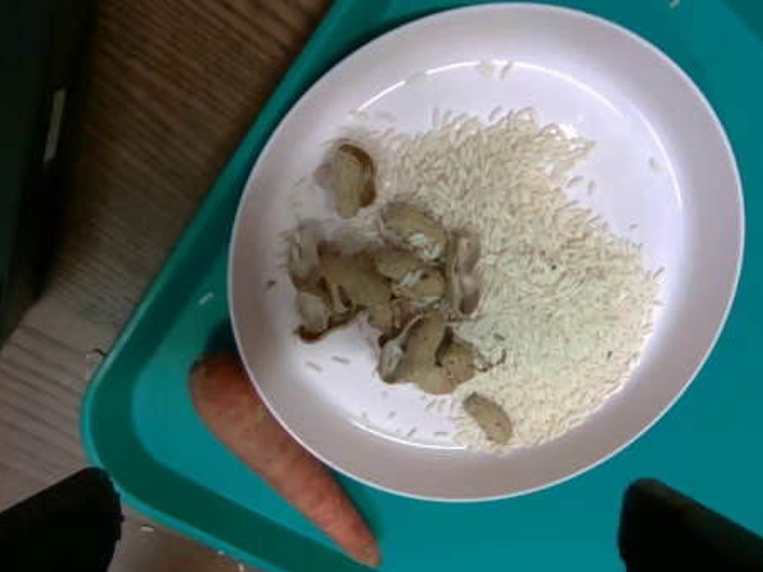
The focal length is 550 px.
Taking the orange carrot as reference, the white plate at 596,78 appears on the right side in the photo.
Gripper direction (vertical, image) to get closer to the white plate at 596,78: up.
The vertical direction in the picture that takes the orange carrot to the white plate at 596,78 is up.
